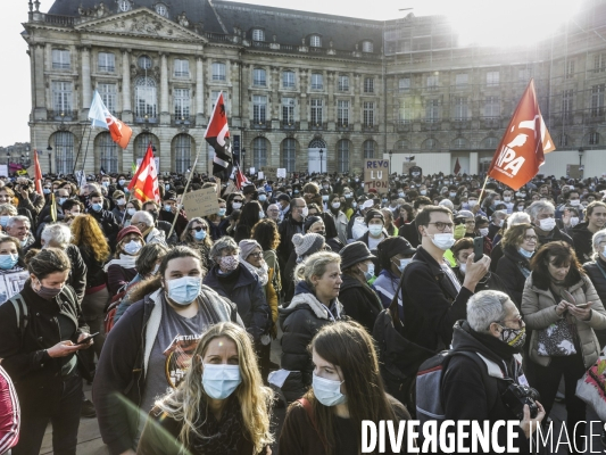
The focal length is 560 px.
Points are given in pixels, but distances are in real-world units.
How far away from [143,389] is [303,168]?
162 ft

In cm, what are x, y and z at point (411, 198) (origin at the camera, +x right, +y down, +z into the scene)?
(267, -72, 1366)

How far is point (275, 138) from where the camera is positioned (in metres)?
50.5

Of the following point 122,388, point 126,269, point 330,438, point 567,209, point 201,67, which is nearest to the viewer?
point 330,438

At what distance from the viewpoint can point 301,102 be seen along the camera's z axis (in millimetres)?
51423

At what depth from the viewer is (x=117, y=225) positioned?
899cm

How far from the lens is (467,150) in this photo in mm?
41592

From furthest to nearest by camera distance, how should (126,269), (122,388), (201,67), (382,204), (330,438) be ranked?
(201,67) → (382,204) → (126,269) → (122,388) → (330,438)

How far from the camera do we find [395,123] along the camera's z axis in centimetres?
5321

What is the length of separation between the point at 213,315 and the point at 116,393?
2.18ft

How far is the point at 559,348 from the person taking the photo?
4.31 m

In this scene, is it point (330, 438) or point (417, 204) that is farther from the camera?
point (417, 204)

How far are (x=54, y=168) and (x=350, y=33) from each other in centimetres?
3096

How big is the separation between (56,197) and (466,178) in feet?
76.5

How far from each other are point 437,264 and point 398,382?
858mm

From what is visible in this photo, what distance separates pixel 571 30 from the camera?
38502mm

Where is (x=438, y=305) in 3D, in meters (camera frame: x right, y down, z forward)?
(0.88, 0.51, 3.59)

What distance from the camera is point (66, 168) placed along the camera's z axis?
1740 inches

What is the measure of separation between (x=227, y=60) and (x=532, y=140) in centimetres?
4325

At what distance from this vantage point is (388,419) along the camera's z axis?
244 centimetres

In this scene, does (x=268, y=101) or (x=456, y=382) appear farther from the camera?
(x=268, y=101)

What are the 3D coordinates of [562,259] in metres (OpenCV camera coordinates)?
(2.04, 0.26, 4.34)

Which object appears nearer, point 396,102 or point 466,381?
point 466,381
